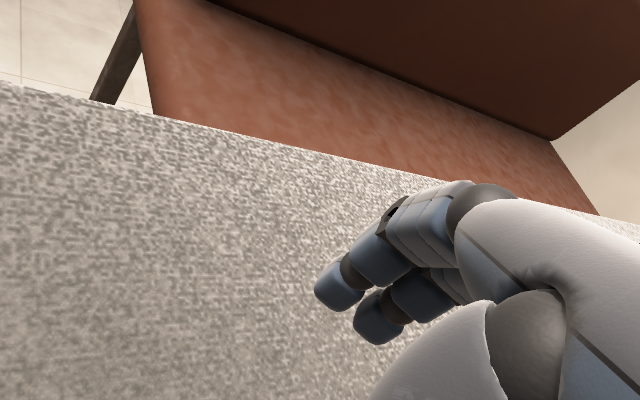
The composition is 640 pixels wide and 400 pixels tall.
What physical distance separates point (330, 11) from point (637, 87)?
85.63 inches

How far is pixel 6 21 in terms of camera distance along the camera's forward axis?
4.541 feet

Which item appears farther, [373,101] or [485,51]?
[485,51]

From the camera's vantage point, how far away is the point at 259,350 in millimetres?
395

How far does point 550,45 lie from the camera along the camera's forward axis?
1535 mm

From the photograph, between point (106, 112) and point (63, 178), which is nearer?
point (63, 178)

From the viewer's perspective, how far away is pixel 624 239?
77 mm

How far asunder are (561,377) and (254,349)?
0.355 m

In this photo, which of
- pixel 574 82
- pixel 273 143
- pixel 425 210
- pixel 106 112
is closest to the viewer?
pixel 425 210

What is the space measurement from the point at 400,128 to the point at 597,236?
123.1cm

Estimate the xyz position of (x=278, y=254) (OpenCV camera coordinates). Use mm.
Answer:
(-39, 52, 469)

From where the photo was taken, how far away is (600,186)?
105.44 inches

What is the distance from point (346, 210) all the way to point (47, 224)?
0.318 metres

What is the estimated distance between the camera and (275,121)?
3.137ft

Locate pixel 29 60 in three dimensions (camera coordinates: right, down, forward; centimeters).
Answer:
(-79.3, -38.1, 135.4)

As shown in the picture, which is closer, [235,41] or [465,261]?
[465,261]

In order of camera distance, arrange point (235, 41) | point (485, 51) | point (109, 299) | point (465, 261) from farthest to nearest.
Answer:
point (485, 51)
point (235, 41)
point (109, 299)
point (465, 261)

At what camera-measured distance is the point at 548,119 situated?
6.307ft

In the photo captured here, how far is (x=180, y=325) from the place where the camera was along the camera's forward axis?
1.201 feet

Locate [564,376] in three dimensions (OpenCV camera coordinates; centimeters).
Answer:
(2.9, 2.1, 6.0)

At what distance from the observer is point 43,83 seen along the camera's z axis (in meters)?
1.338

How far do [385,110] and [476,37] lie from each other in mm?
371

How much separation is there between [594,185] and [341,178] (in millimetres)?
2558
